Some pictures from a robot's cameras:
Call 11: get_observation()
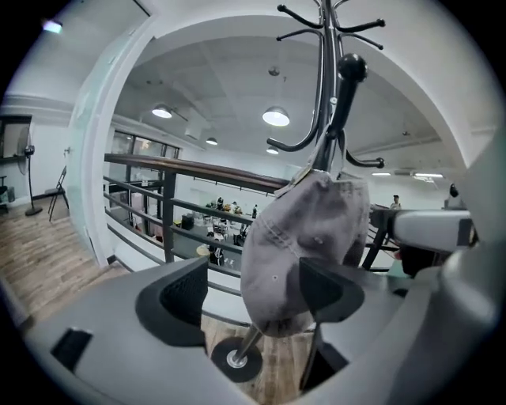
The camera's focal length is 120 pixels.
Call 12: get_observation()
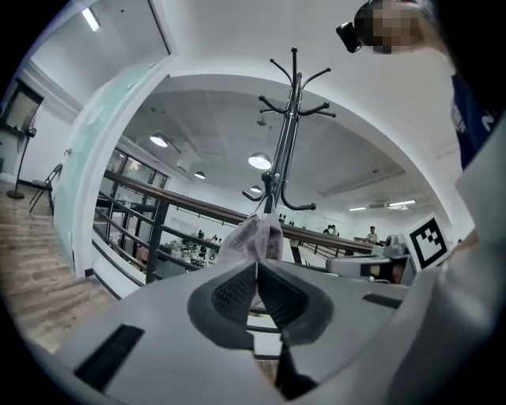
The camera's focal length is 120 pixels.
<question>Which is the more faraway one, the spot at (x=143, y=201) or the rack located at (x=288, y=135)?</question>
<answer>spot at (x=143, y=201)</answer>
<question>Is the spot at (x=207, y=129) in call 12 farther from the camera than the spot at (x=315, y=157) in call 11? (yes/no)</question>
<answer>yes</answer>
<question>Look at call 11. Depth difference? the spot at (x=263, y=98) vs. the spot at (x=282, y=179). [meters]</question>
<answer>2.110</answer>
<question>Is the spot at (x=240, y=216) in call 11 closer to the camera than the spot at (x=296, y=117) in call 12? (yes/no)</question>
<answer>no</answer>
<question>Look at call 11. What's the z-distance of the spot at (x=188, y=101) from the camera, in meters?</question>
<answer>2.859</answer>
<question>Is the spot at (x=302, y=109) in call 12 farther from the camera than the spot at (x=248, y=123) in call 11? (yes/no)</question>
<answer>no</answer>
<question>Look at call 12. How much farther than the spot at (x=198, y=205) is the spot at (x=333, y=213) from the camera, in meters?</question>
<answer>4.877</answer>
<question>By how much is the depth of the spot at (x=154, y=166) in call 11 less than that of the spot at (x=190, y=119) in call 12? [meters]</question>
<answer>2.311</answer>
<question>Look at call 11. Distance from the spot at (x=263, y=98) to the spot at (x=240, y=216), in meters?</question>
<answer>3.561</answer>
